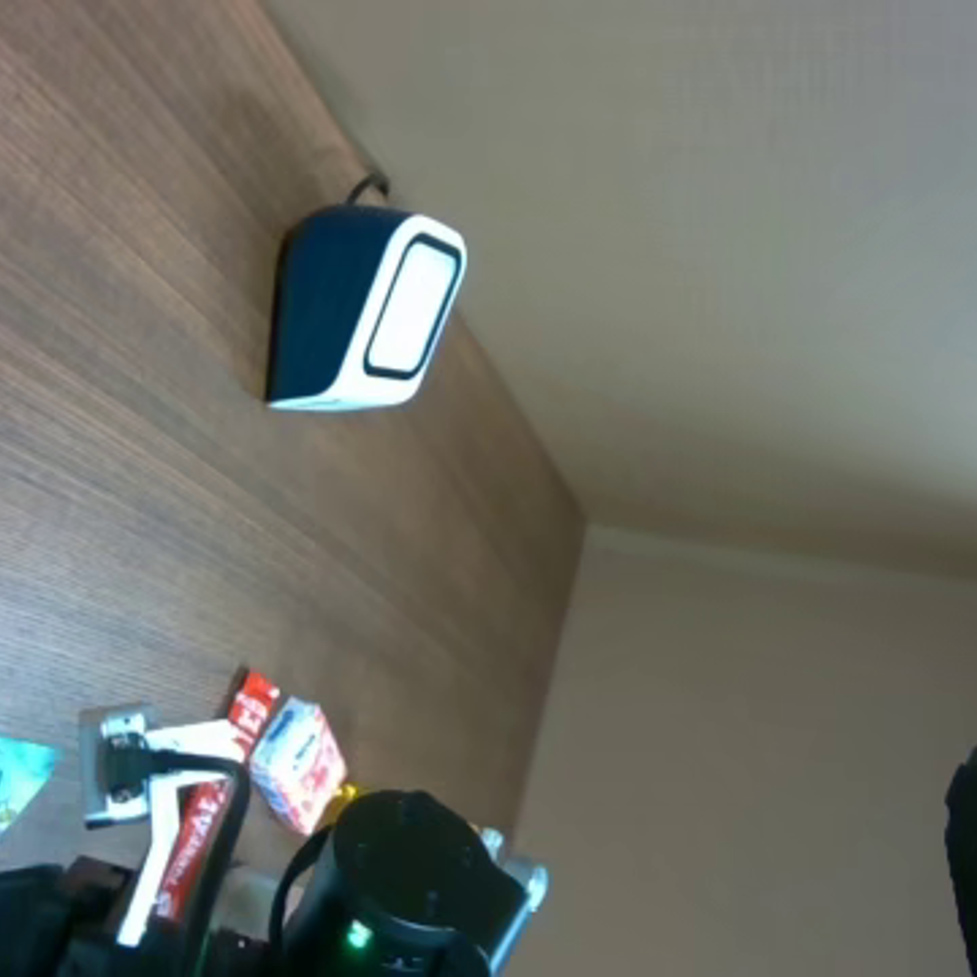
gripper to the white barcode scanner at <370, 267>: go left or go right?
Left

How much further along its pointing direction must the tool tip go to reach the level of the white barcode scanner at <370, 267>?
39.8 cm

